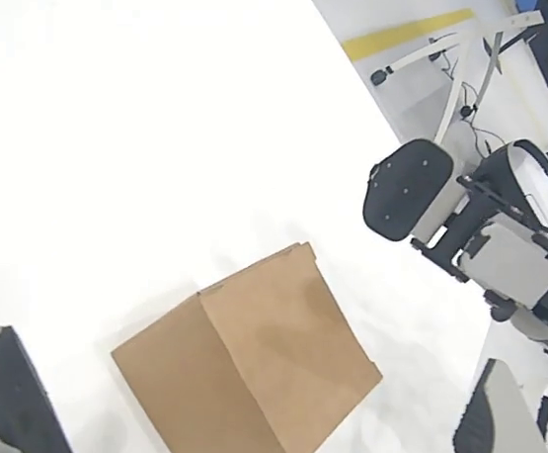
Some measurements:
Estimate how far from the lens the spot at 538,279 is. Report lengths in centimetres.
19.7 centimetres.
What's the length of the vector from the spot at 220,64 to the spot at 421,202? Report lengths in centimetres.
21.1 centimetres.
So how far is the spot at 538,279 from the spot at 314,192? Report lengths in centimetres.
24.4 centimetres.
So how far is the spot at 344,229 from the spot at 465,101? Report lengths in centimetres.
282.3 centimetres.
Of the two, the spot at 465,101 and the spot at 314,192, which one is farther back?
The spot at 465,101.
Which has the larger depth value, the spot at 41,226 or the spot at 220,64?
The spot at 220,64.
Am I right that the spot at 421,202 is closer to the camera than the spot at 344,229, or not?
Yep.
